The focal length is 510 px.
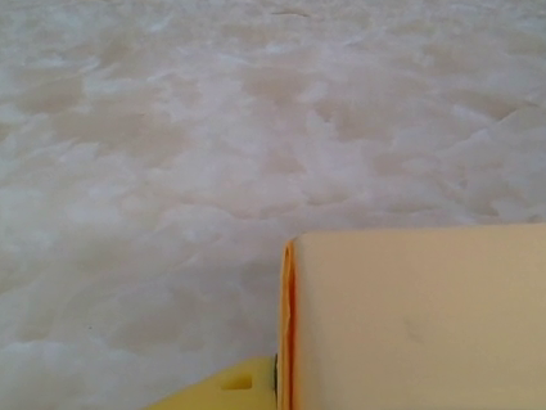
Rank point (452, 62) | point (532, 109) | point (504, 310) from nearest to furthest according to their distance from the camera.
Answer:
point (504, 310) → point (532, 109) → point (452, 62)

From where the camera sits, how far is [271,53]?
0.33m

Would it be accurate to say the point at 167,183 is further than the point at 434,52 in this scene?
No

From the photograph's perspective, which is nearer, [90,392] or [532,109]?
[90,392]

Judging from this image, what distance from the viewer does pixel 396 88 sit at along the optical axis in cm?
30.0

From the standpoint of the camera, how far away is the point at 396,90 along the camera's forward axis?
0.30 metres

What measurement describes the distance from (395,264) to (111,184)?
200 mm

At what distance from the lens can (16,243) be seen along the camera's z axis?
0.22 metres

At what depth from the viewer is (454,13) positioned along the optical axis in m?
0.37

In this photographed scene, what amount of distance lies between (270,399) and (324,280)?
20 mm

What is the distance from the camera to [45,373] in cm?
18.0

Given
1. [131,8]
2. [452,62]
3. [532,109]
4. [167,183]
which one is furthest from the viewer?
[131,8]

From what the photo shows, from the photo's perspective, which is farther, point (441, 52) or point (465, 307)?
point (441, 52)

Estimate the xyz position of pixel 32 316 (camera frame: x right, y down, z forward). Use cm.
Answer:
(-9.2, 4.3, 19.6)

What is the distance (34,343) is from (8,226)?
66mm

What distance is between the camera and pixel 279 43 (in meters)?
0.34

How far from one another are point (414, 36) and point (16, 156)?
0.26m

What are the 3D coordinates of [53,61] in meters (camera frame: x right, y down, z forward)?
(-0.142, -0.093, 0.331)

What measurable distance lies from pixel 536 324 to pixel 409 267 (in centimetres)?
1.8

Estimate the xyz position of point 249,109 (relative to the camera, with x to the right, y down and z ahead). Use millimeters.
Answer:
(-13, -54, 287)

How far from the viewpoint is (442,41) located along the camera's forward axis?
1.109 ft

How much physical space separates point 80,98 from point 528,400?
29.7cm

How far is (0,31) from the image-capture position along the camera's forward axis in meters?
0.36
